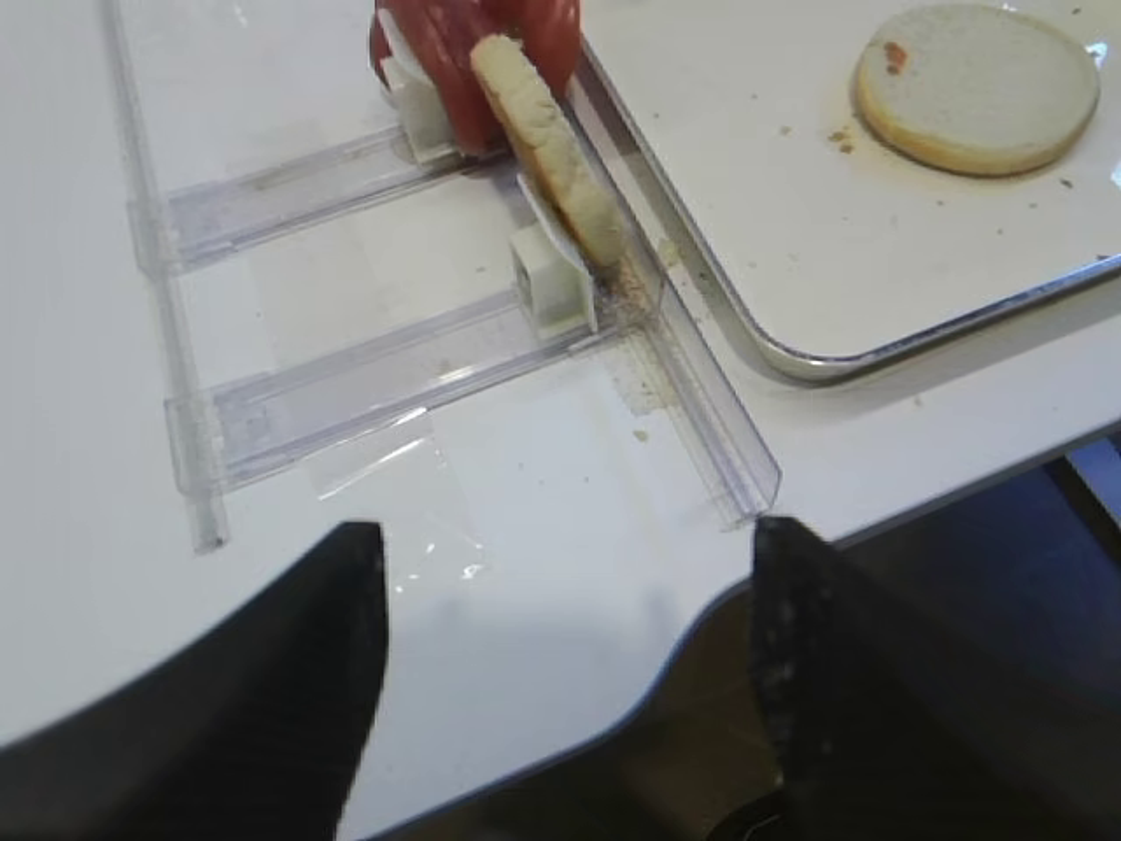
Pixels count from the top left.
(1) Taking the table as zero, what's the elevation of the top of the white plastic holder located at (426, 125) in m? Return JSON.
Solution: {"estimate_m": 0.058}
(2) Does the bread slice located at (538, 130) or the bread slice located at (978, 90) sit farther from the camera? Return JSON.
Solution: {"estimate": "bread slice located at (978, 90)"}
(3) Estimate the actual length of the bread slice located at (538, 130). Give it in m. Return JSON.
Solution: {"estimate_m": 0.085}
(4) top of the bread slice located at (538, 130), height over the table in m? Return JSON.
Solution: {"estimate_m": 0.085}
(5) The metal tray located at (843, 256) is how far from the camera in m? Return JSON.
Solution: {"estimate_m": 0.324}
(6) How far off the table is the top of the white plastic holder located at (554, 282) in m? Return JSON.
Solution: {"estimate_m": 0.058}
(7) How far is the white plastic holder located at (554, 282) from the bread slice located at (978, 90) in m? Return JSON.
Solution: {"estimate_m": 0.192}
